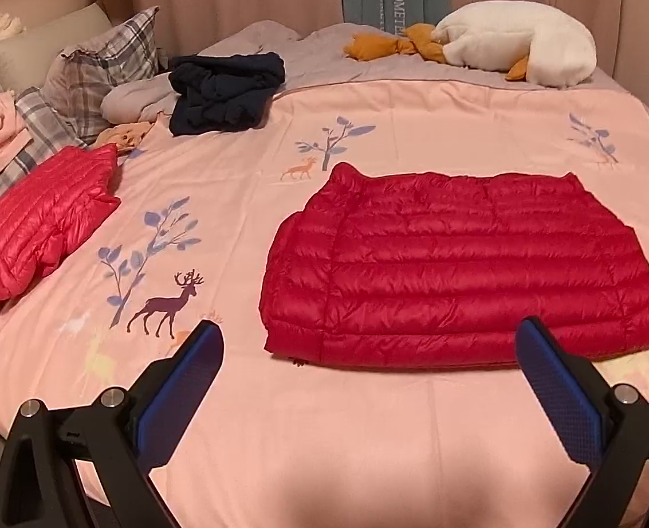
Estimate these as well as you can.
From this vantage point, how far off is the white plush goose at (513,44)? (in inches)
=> 27.0 in or so.
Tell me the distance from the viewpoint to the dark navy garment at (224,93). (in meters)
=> 0.739 m.
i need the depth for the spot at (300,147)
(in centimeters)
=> It's 68.4 cm away.
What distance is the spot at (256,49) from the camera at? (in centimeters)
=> About 116.0 cm from the camera.
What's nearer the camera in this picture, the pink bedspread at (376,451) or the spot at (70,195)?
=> The pink bedspread at (376,451) is nearer the lens.
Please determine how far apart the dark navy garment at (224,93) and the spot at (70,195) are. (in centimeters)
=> It's about 42.2 cm.
